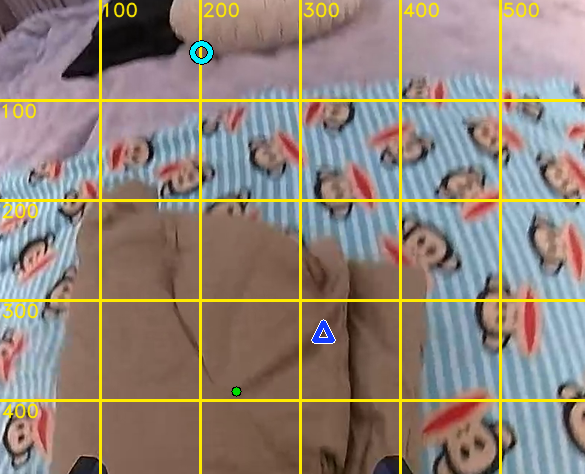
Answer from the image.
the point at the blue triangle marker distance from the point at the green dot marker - 7.3 centimeters
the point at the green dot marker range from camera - 28.3 centimeters
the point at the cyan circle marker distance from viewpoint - 85.2 centimeters
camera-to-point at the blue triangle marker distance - 31.1 centimeters
